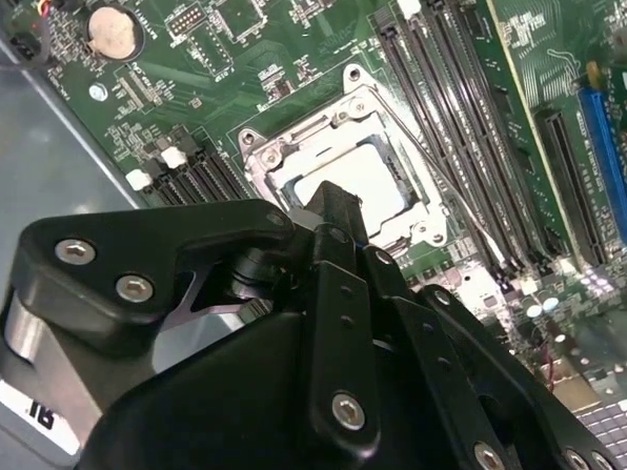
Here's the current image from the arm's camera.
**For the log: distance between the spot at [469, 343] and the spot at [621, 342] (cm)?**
18.7 cm.

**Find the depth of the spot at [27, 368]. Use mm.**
74 mm.

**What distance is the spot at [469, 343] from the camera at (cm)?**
10.6 cm.

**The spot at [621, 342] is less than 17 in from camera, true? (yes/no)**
Yes.

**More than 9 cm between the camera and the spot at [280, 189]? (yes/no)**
Yes.

